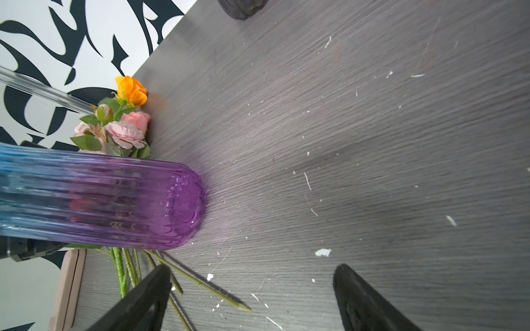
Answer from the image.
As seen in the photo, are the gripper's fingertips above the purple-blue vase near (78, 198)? no
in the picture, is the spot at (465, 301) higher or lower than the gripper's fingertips lower
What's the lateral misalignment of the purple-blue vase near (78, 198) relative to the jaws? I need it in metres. 0.165 to the left
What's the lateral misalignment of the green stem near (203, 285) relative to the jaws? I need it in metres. 0.058 to the left
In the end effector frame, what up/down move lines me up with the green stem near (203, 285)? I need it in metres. 0.126 down
